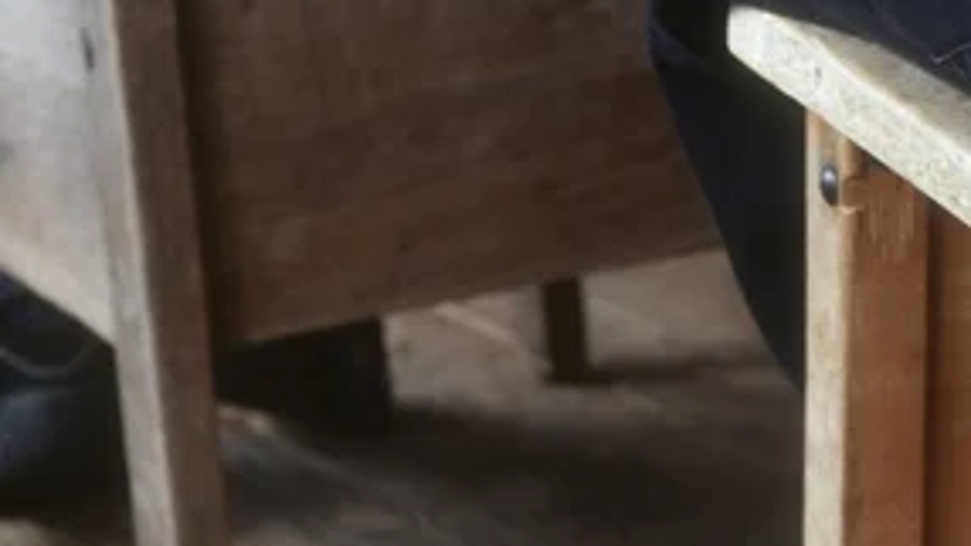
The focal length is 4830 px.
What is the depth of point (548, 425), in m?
2.633
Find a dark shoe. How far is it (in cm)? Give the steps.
Pixel: (317, 381)
Edge pixels: (218, 374), (388, 384)
Span in the image = √((388 − 218)² + (384 − 374)²) = 170 px
True span ≈ 9.1 cm
Depth = focal length × true span ÷ span in the image = 4830 × 9.1 ÷ 170 = 258.5 cm
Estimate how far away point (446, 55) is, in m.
2.100
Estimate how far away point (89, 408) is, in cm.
246.6
